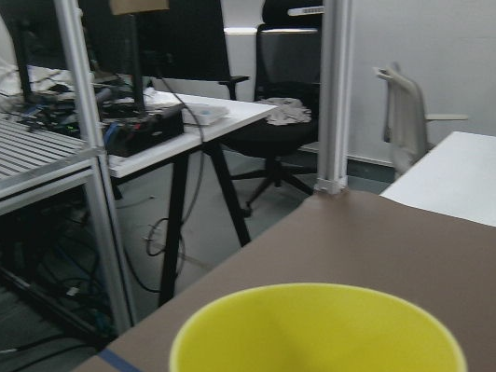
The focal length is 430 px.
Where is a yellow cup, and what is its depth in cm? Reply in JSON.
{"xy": [285, 350], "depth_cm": 15.4}
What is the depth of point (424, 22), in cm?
207.4
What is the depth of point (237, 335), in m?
0.144
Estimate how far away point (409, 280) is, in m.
0.493
